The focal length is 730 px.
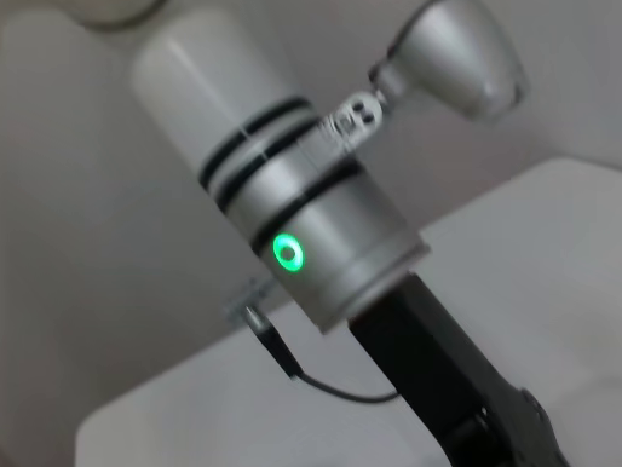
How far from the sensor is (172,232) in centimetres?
143.6

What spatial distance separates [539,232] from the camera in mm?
680

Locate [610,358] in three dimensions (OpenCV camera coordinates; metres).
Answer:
(0.208, 0.087, 0.509)

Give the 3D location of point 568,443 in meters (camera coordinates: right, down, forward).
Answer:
(0.164, 0.134, 0.466)

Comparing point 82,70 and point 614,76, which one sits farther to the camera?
point 82,70

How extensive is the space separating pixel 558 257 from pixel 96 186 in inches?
38.11

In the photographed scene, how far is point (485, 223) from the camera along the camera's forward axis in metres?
0.74

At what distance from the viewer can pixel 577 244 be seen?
637 millimetres

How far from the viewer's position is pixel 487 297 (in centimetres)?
62.8

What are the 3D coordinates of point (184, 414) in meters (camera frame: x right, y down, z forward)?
(-0.118, 0.170, 0.689)

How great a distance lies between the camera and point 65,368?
1580mm

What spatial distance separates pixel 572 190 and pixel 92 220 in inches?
37.87

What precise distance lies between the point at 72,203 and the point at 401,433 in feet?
3.32

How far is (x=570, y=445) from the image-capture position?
463mm

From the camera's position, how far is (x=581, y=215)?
0.67m

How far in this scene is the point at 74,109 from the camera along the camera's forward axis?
4.260ft

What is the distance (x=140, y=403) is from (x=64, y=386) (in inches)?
37.52

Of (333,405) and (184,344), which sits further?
(184,344)

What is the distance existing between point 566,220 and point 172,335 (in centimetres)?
105.9

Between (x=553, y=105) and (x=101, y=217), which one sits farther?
(x=101, y=217)

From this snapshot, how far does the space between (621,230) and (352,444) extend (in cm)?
29.5
